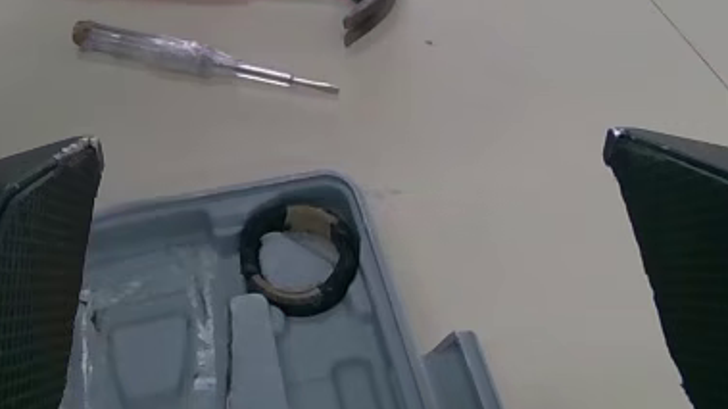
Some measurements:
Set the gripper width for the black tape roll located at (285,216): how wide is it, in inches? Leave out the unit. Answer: 1.7
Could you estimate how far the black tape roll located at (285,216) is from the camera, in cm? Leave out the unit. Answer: 28.6
